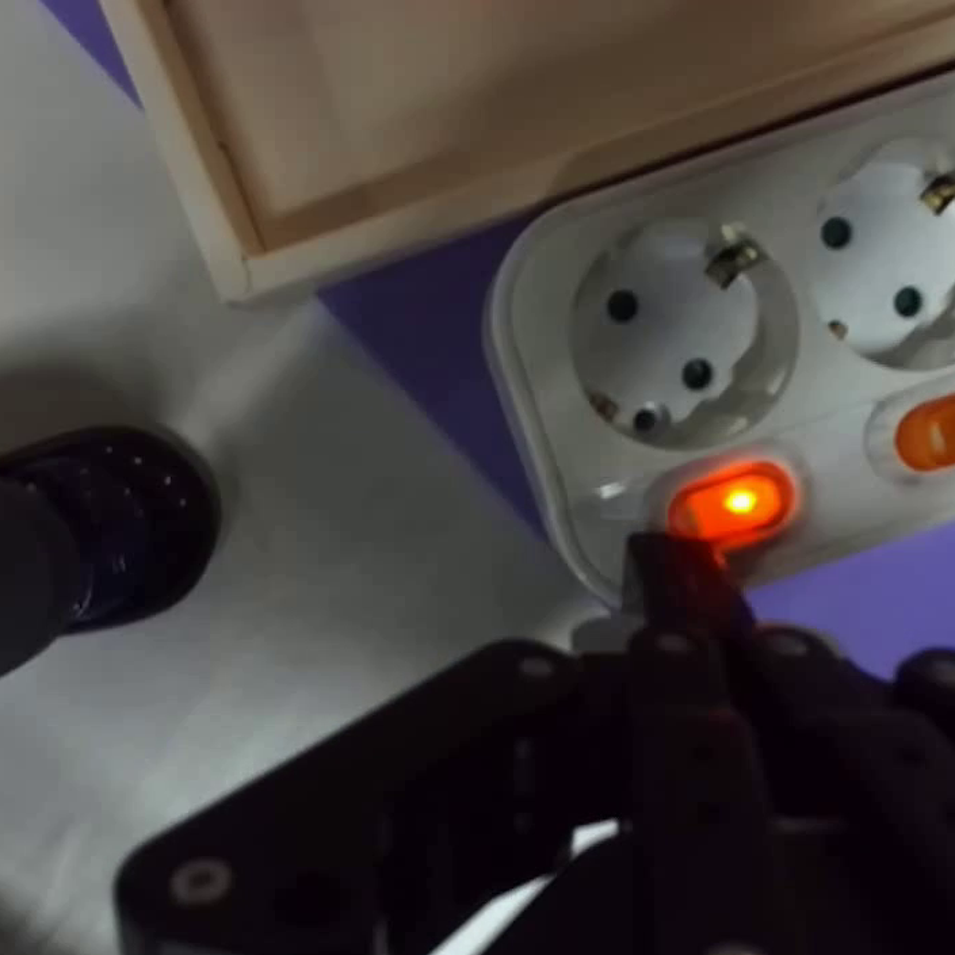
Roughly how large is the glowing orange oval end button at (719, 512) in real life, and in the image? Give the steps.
Actual span: about 2.3 cm
Endpoints: (670, 528), (795, 489)
Span in pixels = sqrt((795 - 670)^2 + (528 - 489)^2) = 131 px
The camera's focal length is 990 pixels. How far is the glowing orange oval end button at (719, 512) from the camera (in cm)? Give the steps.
Depth = focal length * actual span / span in pixels = 990 * 2.3 / 131 = 17.4 cm
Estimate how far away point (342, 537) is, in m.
0.207
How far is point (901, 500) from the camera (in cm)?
17.5
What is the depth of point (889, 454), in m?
0.173
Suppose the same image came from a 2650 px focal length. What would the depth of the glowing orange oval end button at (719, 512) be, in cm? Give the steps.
Depth = focal length * actual span / span in pixels = 2650 * 2.3 / 131 = 46.5 cm
